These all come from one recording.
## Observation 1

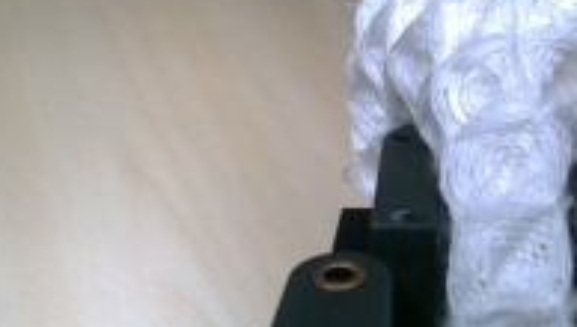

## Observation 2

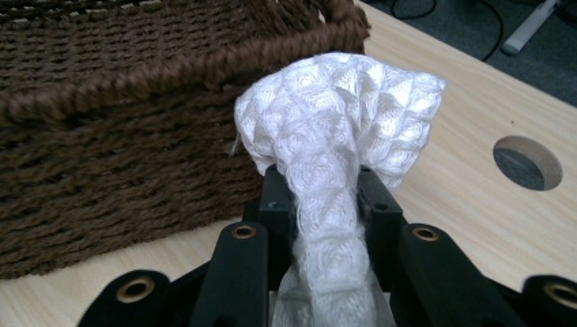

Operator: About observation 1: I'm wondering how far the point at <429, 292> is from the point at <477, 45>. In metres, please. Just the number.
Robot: 0.032
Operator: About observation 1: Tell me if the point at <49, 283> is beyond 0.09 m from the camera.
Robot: Yes
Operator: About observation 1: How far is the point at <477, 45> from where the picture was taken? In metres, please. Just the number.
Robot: 0.081
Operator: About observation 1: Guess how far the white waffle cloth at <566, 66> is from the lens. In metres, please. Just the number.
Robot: 0.078
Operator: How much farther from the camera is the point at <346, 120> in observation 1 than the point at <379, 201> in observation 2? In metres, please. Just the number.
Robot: 0.115
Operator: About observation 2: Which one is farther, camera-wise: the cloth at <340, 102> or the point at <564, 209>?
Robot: point at <564, 209>
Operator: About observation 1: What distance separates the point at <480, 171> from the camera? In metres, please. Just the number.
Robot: 0.075
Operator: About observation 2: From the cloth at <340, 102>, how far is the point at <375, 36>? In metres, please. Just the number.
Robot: 0.259
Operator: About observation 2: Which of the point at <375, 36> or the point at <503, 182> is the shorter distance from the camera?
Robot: point at <503, 182>
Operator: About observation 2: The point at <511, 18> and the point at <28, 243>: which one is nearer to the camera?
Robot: point at <28, 243>
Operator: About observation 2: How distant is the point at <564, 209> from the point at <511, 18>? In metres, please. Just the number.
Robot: 1.736
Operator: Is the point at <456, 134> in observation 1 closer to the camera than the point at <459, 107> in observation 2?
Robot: Yes
